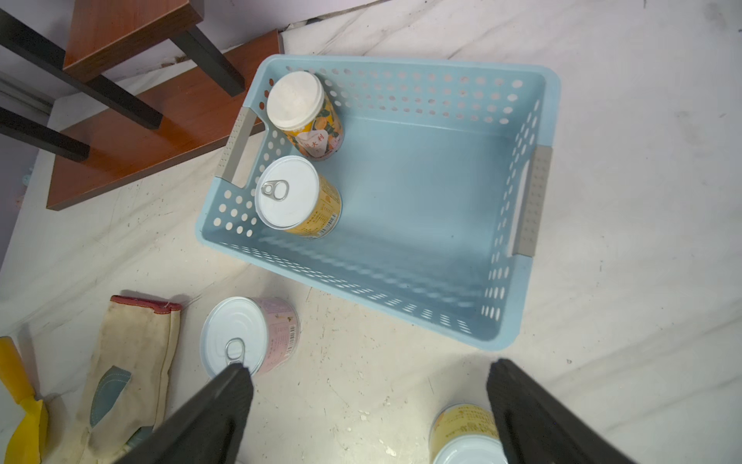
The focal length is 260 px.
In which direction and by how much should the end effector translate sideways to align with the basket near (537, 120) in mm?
Right 135 millimeters
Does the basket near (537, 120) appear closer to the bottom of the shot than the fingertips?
No
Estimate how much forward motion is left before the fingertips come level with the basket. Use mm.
160 millimeters
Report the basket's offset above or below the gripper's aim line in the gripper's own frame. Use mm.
Up 66 millimeters
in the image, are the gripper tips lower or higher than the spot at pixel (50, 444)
Higher
